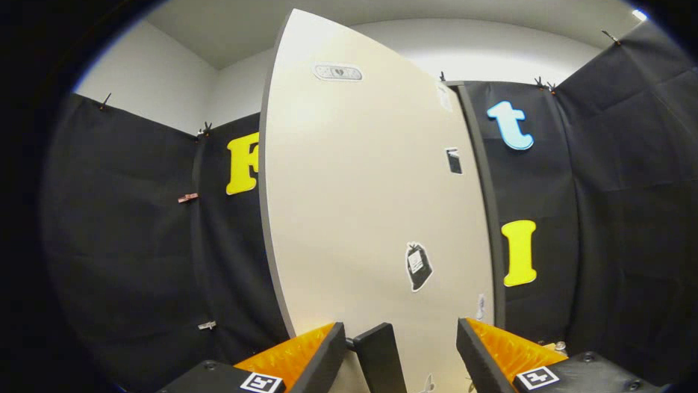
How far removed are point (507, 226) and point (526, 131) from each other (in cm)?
50.1

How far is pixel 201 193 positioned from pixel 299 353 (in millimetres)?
1159

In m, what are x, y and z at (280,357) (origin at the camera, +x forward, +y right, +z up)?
(0.090, -0.039, -0.086)

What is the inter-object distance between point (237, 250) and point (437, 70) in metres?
1.331

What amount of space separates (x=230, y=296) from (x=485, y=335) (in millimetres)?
1054

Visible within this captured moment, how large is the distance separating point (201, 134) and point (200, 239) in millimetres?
637

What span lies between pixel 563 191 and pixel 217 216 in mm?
1523

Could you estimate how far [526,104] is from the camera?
849 millimetres

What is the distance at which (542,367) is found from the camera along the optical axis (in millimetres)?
45

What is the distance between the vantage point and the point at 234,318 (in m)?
0.846

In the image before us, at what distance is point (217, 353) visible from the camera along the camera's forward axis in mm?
757

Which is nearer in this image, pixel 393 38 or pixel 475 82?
pixel 475 82

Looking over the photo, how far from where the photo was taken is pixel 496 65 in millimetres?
979

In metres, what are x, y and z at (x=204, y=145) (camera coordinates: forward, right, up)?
(1.099, -0.775, 0.321)

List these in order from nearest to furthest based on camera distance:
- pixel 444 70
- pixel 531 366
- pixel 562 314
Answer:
pixel 531 366
pixel 562 314
pixel 444 70

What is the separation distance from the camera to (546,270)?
0.729 metres

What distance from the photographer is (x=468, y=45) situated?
105.5cm

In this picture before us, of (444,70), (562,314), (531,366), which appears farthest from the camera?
(444,70)

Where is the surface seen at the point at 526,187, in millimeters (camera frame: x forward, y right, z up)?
(805, 711, 60)

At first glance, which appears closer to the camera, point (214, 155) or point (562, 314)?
point (562, 314)

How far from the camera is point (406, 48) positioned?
1122 mm

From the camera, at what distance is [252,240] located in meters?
0.925

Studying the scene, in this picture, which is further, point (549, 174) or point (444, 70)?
point (444, 70)
